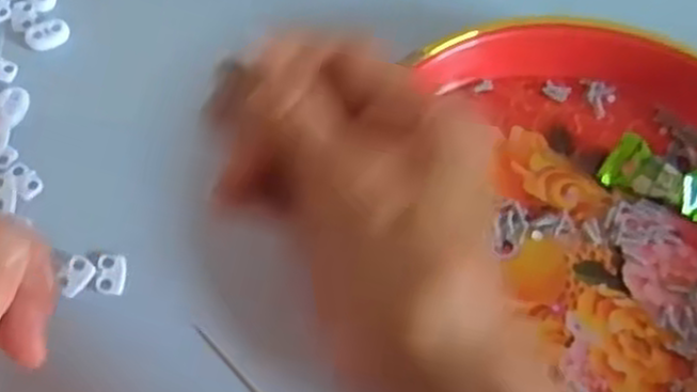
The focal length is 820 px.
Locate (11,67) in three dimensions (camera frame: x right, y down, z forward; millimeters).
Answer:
(-163, -62, 373)

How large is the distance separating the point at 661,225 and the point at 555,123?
6.5 centimetres

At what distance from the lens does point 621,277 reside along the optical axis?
0.39 m

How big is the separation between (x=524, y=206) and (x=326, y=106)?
0.17 metres

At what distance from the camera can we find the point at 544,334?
0.37 metres

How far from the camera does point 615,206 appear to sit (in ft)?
1.32

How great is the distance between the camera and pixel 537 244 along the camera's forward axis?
0.39 meters

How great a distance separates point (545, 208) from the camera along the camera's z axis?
1.291 ft

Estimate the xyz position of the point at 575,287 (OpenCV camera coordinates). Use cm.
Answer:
(9.4, 3.9, 38.1)

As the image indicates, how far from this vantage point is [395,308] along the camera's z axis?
23.1 centimetres

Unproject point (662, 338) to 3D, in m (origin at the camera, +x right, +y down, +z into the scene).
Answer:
(0.127, 0.059, 0.376)

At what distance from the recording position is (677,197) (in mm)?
399

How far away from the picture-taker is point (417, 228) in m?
0.23

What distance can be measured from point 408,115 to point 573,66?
19.1 cm

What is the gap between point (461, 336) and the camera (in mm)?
230
